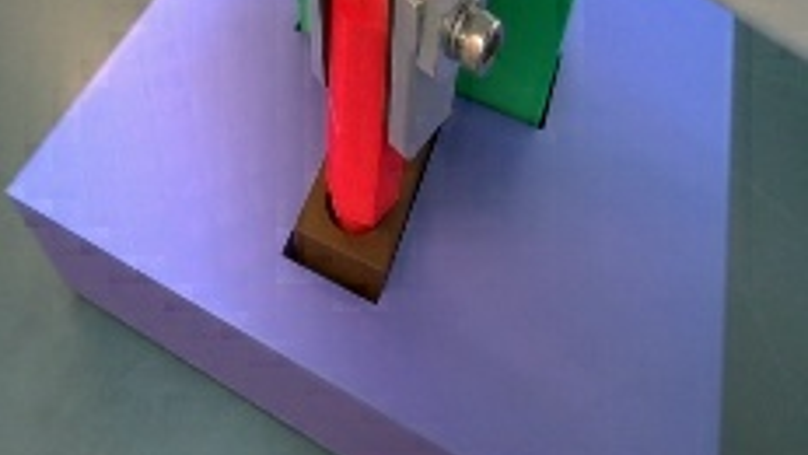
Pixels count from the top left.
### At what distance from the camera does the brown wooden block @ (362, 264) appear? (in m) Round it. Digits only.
0.17

